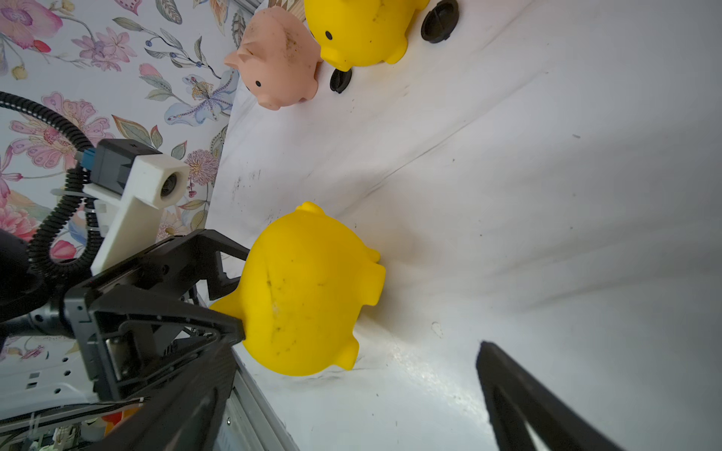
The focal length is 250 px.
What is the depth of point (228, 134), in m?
0.654
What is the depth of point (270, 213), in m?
0.413
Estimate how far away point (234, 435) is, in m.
0.370
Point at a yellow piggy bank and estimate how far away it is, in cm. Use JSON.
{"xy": [312, 274], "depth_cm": 15.3}
